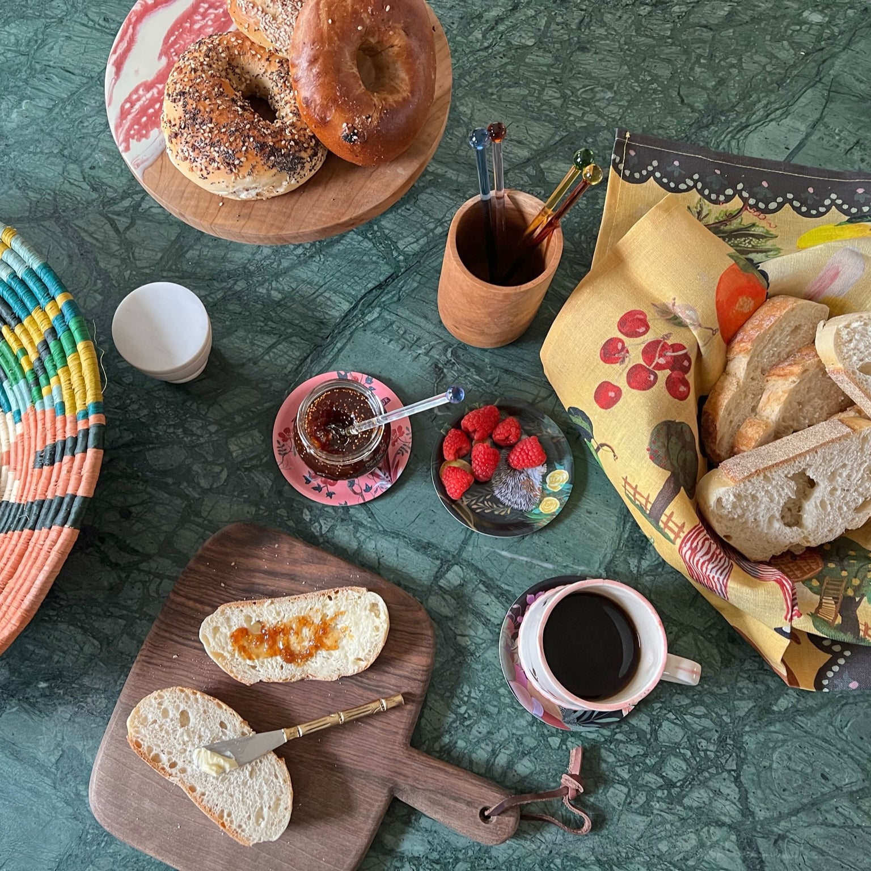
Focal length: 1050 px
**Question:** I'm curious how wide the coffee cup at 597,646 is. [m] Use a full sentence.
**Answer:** The width of the coffee cup at 597,646 is 0.09m.

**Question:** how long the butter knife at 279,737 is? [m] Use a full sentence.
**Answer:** The overall length of the butter knife at 279,737 works out to 0.14m.

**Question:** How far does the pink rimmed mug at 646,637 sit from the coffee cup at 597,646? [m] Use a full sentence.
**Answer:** The coffee cup at 597,646 and the pink rimmed mug at 646,637 are 0.03m apart.

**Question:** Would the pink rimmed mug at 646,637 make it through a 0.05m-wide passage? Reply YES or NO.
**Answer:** NO.

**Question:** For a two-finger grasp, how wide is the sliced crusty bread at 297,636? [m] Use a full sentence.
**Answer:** The width of the sliced crusty bread at 297,636 is 0.06m.

